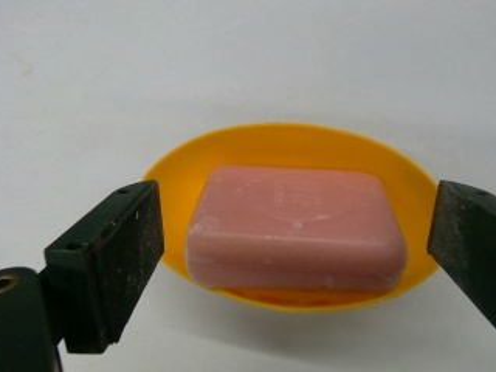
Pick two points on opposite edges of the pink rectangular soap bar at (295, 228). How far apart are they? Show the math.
True size: about 4.6 cm
Edge pixels: (294, 288), (298, 169)
Size in the image = sqrt((298 - 294)^2 + (288 - 169)^2) = 119 px
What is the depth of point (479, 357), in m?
0.155
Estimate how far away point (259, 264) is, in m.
0.111
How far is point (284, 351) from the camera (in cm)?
16.5
